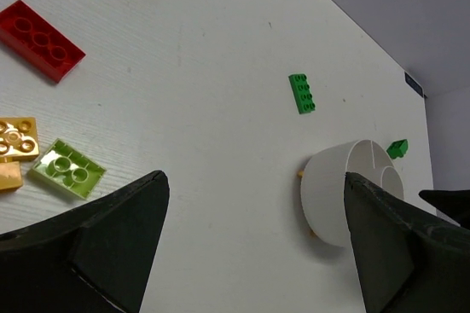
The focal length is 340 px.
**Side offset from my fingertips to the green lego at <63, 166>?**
166 millimeters to the left

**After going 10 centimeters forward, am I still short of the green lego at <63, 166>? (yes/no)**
No

